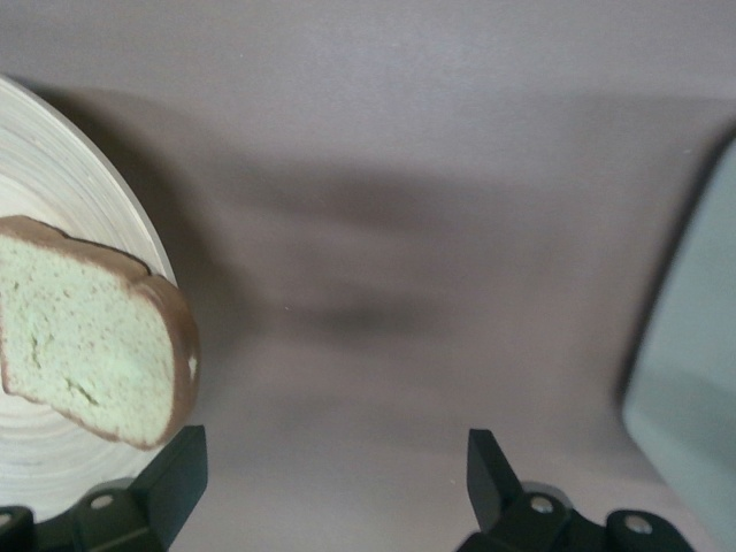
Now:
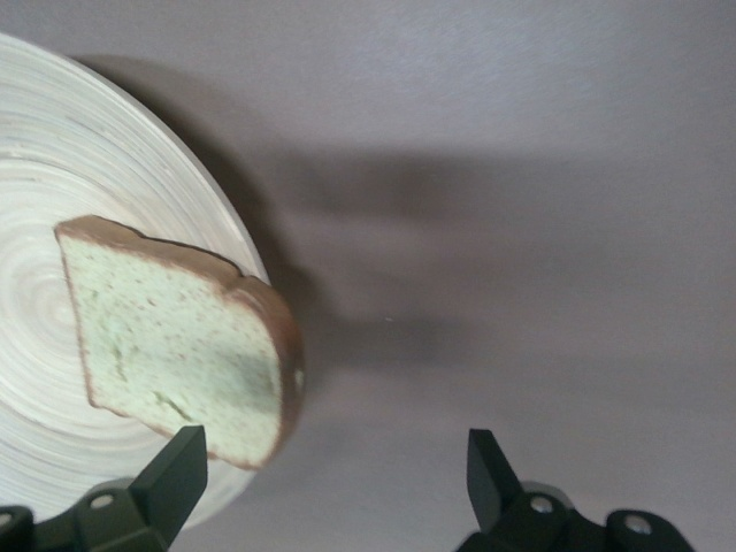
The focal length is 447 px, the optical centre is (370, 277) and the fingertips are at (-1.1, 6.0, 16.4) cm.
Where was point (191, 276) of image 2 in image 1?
[102, 271]
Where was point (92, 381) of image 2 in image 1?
[8, 368]
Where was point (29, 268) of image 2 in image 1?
out of view
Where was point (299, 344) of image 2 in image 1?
[194, 333]
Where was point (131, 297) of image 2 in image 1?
[49, 289]
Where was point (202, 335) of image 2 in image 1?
[110, 324]
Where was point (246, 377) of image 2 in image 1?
[145, 362]
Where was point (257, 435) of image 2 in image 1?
[153, 416]
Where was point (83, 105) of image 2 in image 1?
[16, 117]
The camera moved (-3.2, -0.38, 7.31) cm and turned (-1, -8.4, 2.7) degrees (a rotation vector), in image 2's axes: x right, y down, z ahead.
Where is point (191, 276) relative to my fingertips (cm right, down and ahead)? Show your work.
Same point in image 1: (102, 271)
Lens distortion: small
Without the rotation = (102, 271) rotated by (1, 8.4, -2.7) degrees = (184, 274)
Parallax in x = 184 − 191 = -7 px, too small to triangulate
Depth ≈ 20.6 cm
Right of the camera = (x − centre x) × depth ÷ focal length = (191 − 370) × 20.6 ÷ 447 = -8.2 cm
Down from the camera = (y − centre y) × depth ÷ focal length = (276 − 277) × 20.6 ÷ 447 = 0.0 cm
Offset = (right, down, depth) − fingertips = (-8.2, 0.0, 20.6) − (-1.1, 6.0, 16.4) = (-7.1, -6.0, 4.2) cm
Between the fingers? no
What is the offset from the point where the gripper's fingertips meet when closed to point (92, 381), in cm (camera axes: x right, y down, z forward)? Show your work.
Same point in image 1: (8, 368)
Lens distortion: small
Without the rotation = (8, 368) rotated by (1, 8.4, -2.7) degrees = (110, 365)
Parallax in x = 110 − 92 = 18 px
Pixels from centre = 110 − 370 = -260 px
Depth = (focal length × move right − pixels from centre × move ahead) ÷ parallax = (447 × (-3.2) − (-260) × 7.31) ÷ 18 = (-1430.4 − (-1900.6)) ÷ 18 = 470.2 ÷ 18 = 26.1 cm
Right of the camera ≈ -16.5 cm
Down from the camera ≈ 6.1 cm
Offset = (right, down, depth) − fingertips = (-16.5, 6.1, 26.1) − (-1.1, 6.0, 16.4) = (-15.4, 0.1, 9.7) cm
Between the fingers? no
